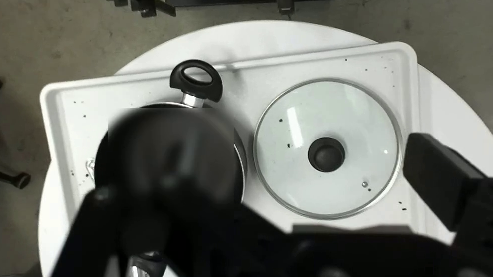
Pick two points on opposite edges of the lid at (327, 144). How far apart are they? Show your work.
Real span ≈ 24.9 cm
Endpoints: (327, 79), (327, 218)
Apparent span = 218 - 79 = 139 px
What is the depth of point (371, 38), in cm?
131.6
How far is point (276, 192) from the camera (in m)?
0.666
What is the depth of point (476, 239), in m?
0.087
